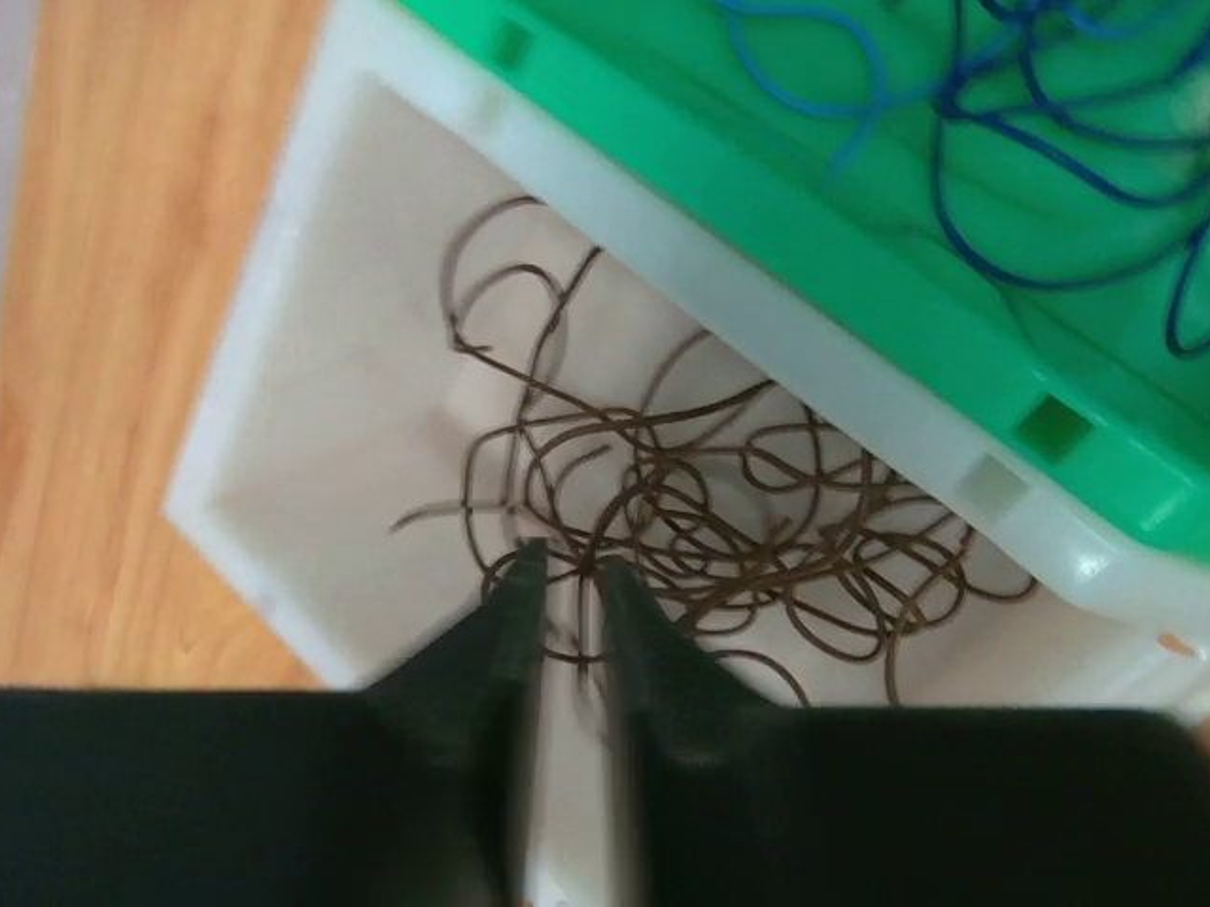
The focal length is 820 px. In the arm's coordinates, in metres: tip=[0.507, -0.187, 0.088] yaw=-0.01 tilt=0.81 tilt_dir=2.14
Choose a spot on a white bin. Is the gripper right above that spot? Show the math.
White bin: pixel (343, 410)
Going straight down, the gripper lands at: (699, 493)
Offset right in the image ~ -0.071 m
Offset up in the image ~ 0.019 m
Image right, in the arm's axes = (cos(yaw), sin(yaw)) = (cos(-0.01), sin(-0.01)) = (1.000, -0.010)
Image up, in the arm's axes = (-sin(yaw), cos(yaw)) = (0.010, 1.000)
Move = offset right * image right + offset up * image up = -0.071 * (1.000, -0.010) + 0.019 * (0.010, 1.000) = (-0.071, 0.020) m
New position = tip + move = (0.507, -0.187) + (-0.071, 0.020) = (0.436, -0.167) m
Distance to move = sqrt((-0.071)**2 + 0.020**2) = 0.074 m
Lined up (within 0.02 m)? 0.074 >= 0.02, so no
